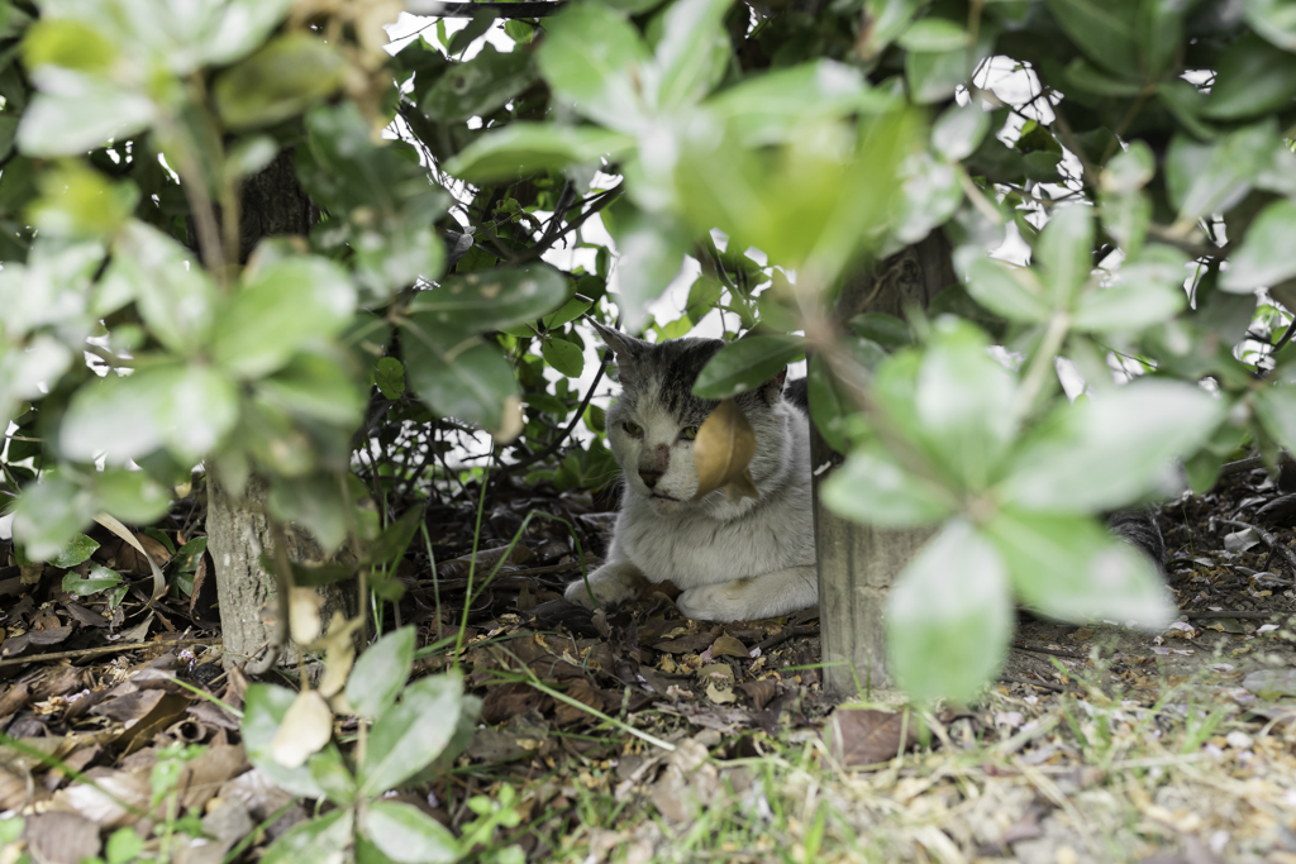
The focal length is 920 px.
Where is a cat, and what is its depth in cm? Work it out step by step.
Location: (722, 529)
Opposite edges: (618, 462), (1157, 564)
Apparent size = sqrt((1157 - 618)^2 + (564 - 462)^2) = 549 px
True size: about 45.4 cm
Depth = focal length * true size / apparent size = 920 * 45.4 / 549 = 76.1 cm
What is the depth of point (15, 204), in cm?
39.8
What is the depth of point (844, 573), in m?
0.494
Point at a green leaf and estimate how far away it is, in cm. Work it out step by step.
Location: (1110, 447)
Opposite edges: (1001, 499), (1219, 400)
Apparent size = sqrt((1219 - 1001)^2 + (499 - 400)^2) = 239 px
True size: about 7.1 cm
Depth = focal length * true size / apparent size = 920 * 7.1 / 239 = 27.3 cm
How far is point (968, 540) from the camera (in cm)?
28.4
